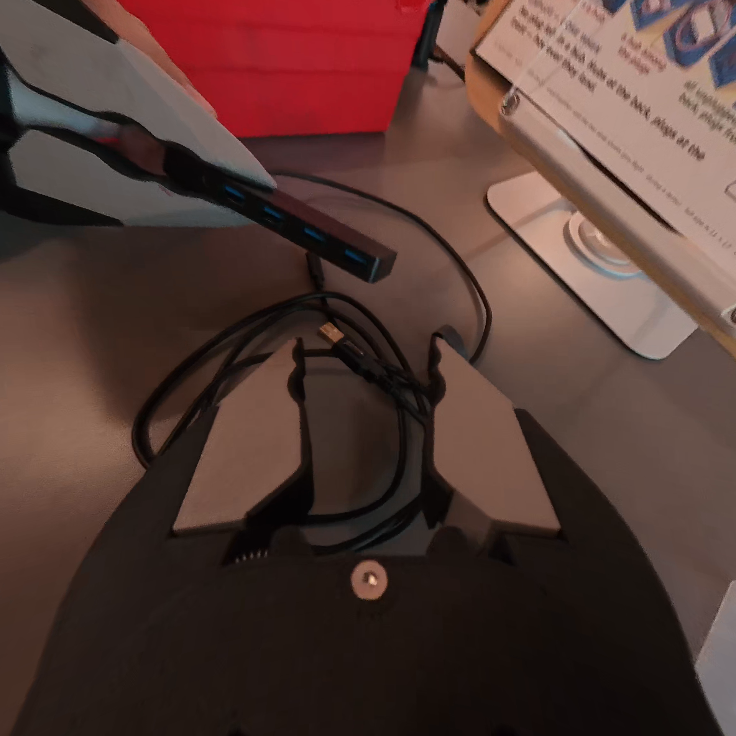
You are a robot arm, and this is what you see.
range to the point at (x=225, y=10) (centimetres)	20.7
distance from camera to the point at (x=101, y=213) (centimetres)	13.8
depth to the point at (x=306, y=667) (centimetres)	4.1
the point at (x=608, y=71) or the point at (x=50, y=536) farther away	point at (x=608, y=71)
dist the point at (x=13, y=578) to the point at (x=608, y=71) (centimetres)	41.2
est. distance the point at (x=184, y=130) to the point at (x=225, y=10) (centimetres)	17.1
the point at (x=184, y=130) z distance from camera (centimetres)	12.2
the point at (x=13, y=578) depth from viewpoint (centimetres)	13.4
